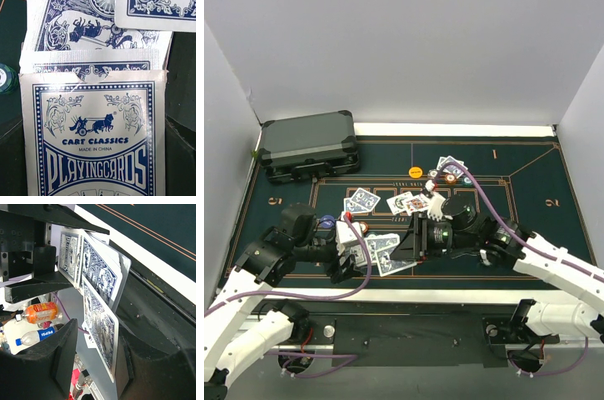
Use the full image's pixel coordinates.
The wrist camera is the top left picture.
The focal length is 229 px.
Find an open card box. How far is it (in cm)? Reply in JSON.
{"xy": [95, 156], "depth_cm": 10.2}
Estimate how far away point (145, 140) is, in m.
0.088
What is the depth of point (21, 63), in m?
0.102
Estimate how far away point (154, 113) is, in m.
0.104
